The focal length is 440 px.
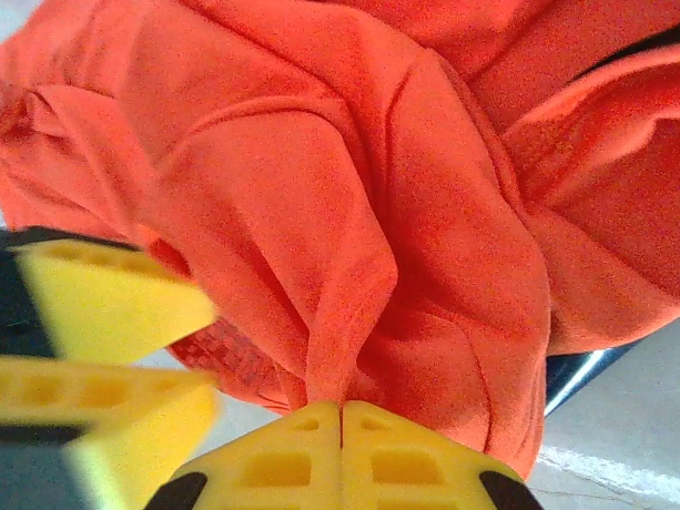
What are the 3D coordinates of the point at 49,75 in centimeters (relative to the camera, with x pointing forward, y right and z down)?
(32.3, -21.8, -13.5)

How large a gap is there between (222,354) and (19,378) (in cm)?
11.7

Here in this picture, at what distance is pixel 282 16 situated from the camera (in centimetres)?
16.4

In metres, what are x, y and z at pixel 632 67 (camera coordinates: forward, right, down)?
(0.103, 0.069, -0.044)

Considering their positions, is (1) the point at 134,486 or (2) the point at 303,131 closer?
(1) the point at 134,486

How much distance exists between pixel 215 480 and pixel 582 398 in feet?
0.38

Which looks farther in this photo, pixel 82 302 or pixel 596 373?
pixel 82 302

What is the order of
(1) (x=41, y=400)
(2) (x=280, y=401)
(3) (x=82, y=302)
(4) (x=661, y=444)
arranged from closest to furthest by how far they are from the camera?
1. (1) (x=41, y=400)
2. (4) (x=661, y=444)
3. (3) (x=82, y=302)
4. (2) (x=280, y=401)

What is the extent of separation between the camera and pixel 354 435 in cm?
7.4

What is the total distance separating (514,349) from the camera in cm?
11.1

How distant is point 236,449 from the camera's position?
2.74 inches

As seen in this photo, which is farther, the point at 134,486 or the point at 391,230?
the point at 391,230

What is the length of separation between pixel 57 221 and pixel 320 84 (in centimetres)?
25.6

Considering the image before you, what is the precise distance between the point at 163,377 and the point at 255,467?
0.173 feet

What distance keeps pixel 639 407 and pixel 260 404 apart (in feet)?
0.50

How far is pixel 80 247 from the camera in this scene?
15.4 centimetres

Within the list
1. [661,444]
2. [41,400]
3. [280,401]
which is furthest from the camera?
[280,401]

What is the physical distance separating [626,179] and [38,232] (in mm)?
189

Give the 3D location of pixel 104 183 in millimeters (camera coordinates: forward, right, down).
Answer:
(262, -143, -43)

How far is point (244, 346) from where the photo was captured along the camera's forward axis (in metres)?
0.21

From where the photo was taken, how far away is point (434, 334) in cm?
11.9

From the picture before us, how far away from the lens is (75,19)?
0.986 ft

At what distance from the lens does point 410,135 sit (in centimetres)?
13.4
